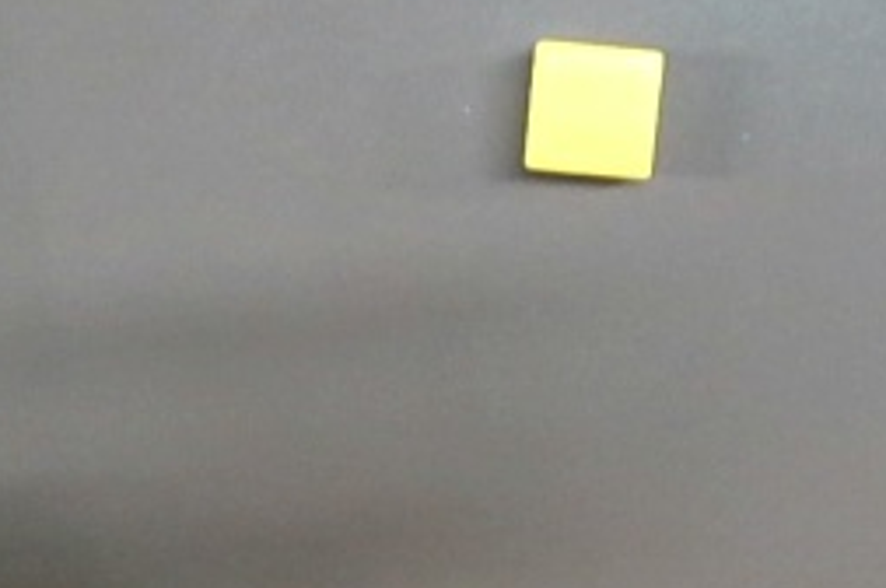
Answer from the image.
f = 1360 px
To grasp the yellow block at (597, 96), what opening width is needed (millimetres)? 51 mm.
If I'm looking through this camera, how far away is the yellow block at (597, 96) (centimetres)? 52.9 cm.
